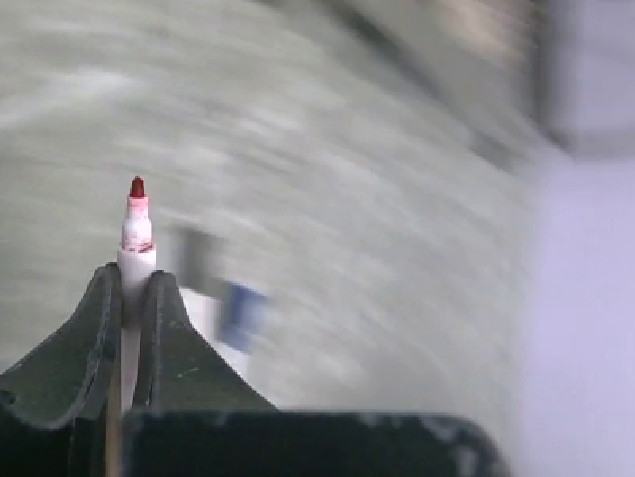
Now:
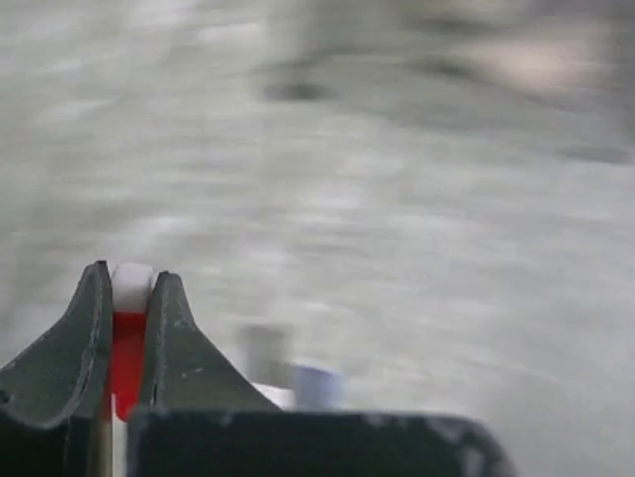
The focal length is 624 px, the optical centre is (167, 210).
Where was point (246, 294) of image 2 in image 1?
[183, 189]
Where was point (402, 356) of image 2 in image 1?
[316, 299]
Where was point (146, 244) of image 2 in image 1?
[89, 97]
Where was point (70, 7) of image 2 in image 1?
out of view
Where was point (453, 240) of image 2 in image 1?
[372, 195]
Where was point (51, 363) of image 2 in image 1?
on the gripper
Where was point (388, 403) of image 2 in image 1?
[298, 344]
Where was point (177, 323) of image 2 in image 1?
on the gripper
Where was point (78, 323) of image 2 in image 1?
on the gripper
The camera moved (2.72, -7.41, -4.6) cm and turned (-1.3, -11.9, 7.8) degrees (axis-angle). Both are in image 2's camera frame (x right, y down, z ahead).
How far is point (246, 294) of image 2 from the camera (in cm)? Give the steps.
Same point in image 1: (183, 189)
Lens distortion: small
Without the rotation = (183, 189) rotated by (1.3, 11.9, -7.8) degrees = (311, 163)
Disparity in y = 163 - 294 = -131 px
Pixels from centre = 163 - 210 = -47 px
Depth = (focal length * move down - pixels from centre * move ahead) / disparity = (624 * (-7.41) - (-47) * (-4.6)) / (-131) = (-4623.84 - 216.2) / (-131) = -4840.04 / (-131) = 36.9 cm
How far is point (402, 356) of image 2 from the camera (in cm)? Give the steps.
Same point in image 1: (316, 299)
Lens distortion: small
Without the rotation = (316, 299) rotated by (1.3, 11.9, -7.8) degrees = (472, 259)
Disparity in y = 259 - 356 = -97 px
Pixels from centre = 259 - 210 = 49 px
Depth = (focal length * move down - pixels from centre * move ahead) / disparity = (624 * (-7.41) - 49 * (-4.6)) / (-97) = (-4623.84 - (-225.4)) / (-97) = -4398.44 / (-97) = 45.3 cm
